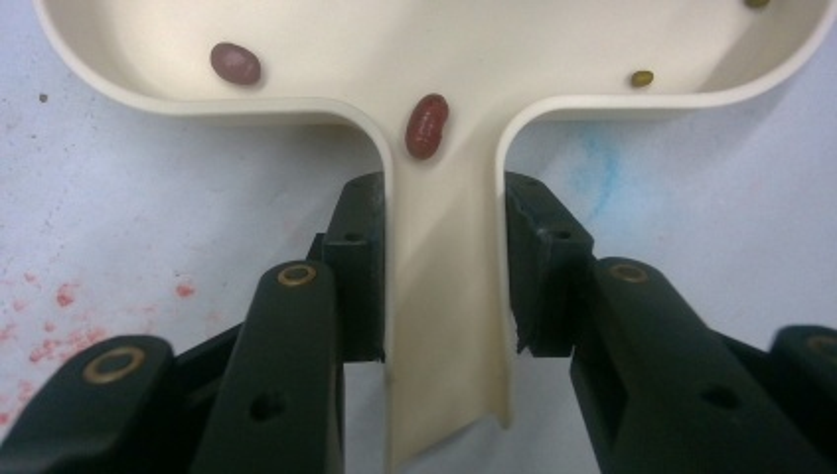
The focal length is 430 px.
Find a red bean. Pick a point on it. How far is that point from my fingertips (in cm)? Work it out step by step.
Where the fingertips would meet: at (437, 218), depth ≈ 10.8 cm
Red bean: at (429, 123), depth ≈ 9.6 cm
Forward = object depth − fingertip depth = 9.6 − 10.8 = -1.2 cm
Right of the fingertips ≈ -0.2 cm
Down from the fingertips ≈ -2.1 cm
Total distance = √(forward² + right² + down²) = √((-1.2)² + (-0.2)² + (-2.1)²) = 2.4 cm
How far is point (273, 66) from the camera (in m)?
0.102
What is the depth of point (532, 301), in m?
0.075
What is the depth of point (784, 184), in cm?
11.1
